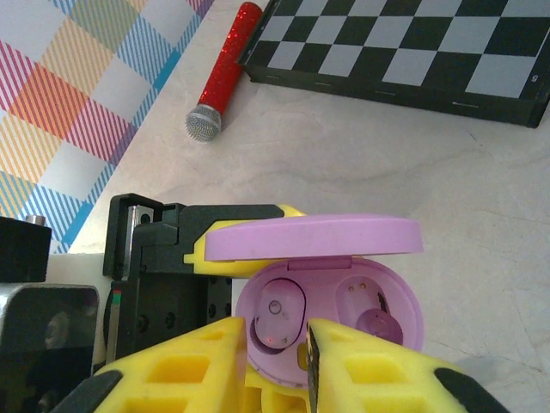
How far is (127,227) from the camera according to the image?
14.1 cm

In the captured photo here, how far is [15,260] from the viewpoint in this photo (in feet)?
0.282

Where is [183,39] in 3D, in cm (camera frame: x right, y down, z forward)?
(-17.7, -34.0, 67.8)

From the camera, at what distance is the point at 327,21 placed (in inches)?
16.13

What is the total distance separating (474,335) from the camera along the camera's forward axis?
0.885 ft

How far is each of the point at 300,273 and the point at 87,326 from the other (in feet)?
0.213

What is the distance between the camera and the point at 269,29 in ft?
1.504

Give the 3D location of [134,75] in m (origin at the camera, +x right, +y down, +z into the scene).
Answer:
(-0.257, -0.249, 0.631)

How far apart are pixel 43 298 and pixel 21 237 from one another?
19 millimetres

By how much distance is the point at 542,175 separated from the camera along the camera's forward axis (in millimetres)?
283

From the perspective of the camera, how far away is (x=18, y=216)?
1.860 ft

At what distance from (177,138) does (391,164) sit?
344 millimetres

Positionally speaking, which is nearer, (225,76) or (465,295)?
(465,295)

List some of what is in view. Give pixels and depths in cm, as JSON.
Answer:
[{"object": "purple charging case", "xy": [323, 297], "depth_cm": 10.6}]

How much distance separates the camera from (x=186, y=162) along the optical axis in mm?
513

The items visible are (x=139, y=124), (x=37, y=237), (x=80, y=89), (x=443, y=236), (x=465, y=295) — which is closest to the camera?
(x=37, y=237)

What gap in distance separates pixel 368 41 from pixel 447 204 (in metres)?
0.197

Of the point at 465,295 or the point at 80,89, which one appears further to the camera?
the point at 80,89
